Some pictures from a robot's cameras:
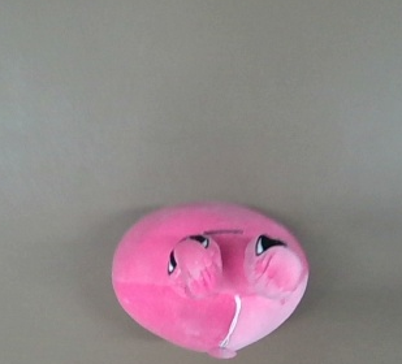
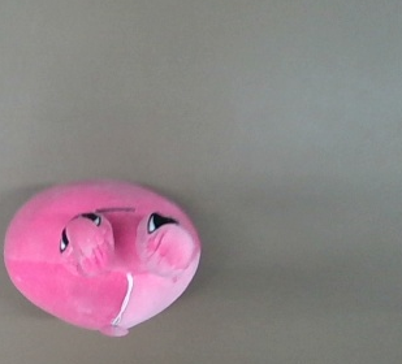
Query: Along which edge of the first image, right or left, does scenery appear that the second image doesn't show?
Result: left
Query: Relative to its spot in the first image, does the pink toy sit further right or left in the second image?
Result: left
